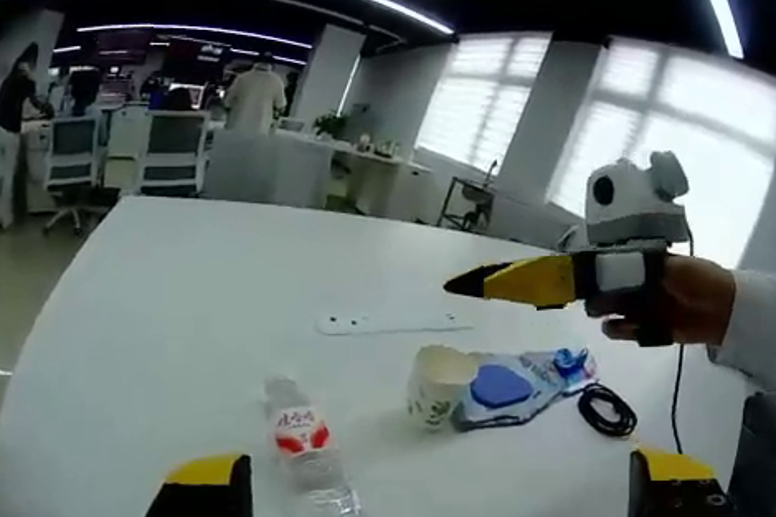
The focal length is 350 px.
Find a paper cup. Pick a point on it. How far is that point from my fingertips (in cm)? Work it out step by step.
Where the fingertips would meet: at (433, 439), depth ≈ 12.4 cm
Paper cup: at (443, 370), depth ≈ 36.1 cm
Forward = object depth - fingertip depth = 36.1 - 12.4 = 23.7 cm
Right of the fingertips ≈ 0.5 cm
Down from the fingertips ≈ 1.8 cm
Total distance = √(forward² + right² + down²) = √(23.7² + 0.5² + 1.8²) = 23.8 cm
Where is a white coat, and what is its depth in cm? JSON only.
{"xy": [256, 93], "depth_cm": 193.7}
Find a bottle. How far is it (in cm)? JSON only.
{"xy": [326, 507], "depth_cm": 21.7}
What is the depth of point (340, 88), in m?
4.92
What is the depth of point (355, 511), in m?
0.23
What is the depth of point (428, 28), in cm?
385.1
